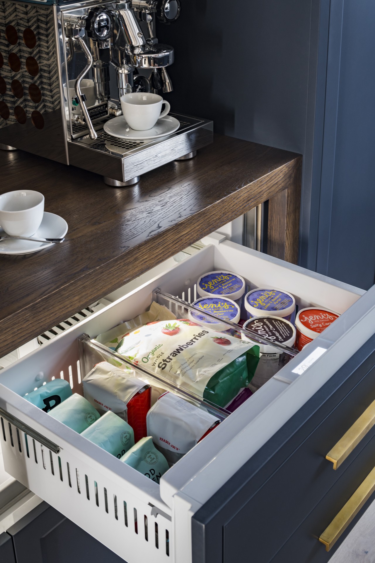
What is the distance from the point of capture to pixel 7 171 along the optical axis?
1.12 meters

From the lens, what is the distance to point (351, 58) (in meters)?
1.19

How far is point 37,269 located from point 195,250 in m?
0.44

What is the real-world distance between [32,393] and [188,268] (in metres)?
0.41

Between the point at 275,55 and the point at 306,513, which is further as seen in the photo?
the point at 275,55

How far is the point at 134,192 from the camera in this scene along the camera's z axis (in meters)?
1.04

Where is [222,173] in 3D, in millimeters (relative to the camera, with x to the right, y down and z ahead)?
(68, -212, 1116)

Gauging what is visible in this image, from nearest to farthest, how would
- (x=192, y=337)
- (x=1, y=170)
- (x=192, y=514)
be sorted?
(x=192, y=514) → (x=192, y=337) → (x=1, y=170)

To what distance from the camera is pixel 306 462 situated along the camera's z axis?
2.14 ft

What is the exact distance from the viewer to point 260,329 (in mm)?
970

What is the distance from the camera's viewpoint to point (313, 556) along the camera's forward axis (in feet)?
2.64

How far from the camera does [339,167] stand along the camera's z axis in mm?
1292

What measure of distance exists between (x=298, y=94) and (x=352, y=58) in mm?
156

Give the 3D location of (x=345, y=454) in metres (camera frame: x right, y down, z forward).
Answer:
(0.20, 0.22, 0.72)

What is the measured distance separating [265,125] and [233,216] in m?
0.29

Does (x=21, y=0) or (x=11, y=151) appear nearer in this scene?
(x=21, y=0)

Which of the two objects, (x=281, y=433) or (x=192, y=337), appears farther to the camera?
(x=192, y=337)

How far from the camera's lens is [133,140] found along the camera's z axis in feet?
3.51

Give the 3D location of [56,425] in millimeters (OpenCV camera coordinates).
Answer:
(-158, 173, 683)

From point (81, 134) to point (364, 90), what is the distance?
2.09 feet

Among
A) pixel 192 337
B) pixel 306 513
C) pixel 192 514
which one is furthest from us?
pixel 192 337

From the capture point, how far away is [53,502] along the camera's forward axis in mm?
743

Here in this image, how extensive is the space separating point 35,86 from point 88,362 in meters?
0.54
